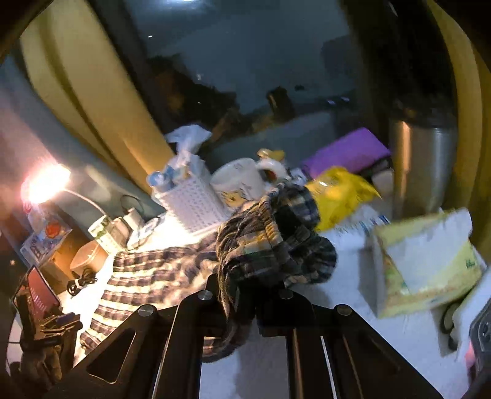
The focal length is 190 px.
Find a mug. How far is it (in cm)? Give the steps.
Pixel: (237, 183)
Edges: (218, 196), (275, 160)
Size in the image = sqrt((275 - 218)^2 + (196 - 160)^2) = 67 px
True size ≈ 12.7 cm
Depth = focal length * true size / size in the image = 190 * 12.7 / 67 = 36.0 cm
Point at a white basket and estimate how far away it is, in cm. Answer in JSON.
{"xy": [193, 203], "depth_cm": 34.8}
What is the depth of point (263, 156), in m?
0.351
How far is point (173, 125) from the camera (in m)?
0.413
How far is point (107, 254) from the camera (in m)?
0.481
